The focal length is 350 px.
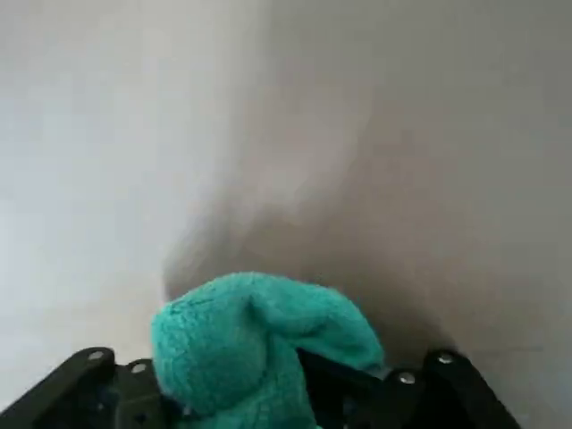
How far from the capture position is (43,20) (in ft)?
0.372

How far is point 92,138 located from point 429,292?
0.431 feet

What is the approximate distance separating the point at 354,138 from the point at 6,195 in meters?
0.150

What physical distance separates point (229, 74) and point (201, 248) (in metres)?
0.065

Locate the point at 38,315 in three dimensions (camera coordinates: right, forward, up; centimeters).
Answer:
(-12.9, 17.9, -5.0)

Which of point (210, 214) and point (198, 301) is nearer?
point (198, 301)

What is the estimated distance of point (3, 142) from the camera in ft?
0.454

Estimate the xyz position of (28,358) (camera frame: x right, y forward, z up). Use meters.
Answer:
(-0.148, 0.196, -0.079)

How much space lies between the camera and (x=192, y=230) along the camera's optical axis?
133 millimetres

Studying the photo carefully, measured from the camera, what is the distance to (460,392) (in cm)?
9.5

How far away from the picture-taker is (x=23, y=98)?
0.128m

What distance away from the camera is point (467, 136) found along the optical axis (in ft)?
0.313

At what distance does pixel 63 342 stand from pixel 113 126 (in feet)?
0.423

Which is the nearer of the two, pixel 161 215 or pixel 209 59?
pixel 209 59

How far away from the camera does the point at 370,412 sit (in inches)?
3.48

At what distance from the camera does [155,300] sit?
0.152 meters

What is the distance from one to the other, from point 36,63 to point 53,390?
0.353 feet

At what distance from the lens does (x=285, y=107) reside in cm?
10.5

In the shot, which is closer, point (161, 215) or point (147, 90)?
point (147, 90)

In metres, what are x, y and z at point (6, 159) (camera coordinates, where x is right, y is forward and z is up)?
(-0.115, 0.141, 0.025)

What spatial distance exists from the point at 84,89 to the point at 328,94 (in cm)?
8.5
